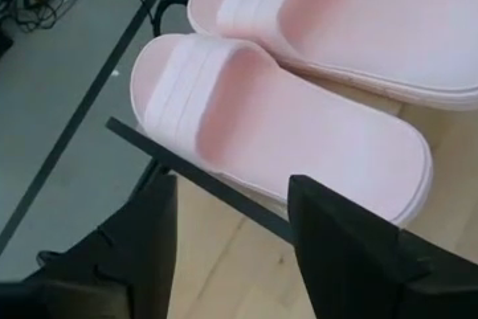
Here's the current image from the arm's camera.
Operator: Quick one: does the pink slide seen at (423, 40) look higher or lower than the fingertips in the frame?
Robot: In the frame, the pink slide seen at (423, 40) appears higher than the fingertips.
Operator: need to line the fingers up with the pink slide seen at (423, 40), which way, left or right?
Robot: Should be right.
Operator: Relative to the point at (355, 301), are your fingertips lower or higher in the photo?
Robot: In the photo, the fingertips appear higher than the point at (355, 301).
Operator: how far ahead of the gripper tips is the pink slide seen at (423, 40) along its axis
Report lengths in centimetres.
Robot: Around 17.3 cm to go.
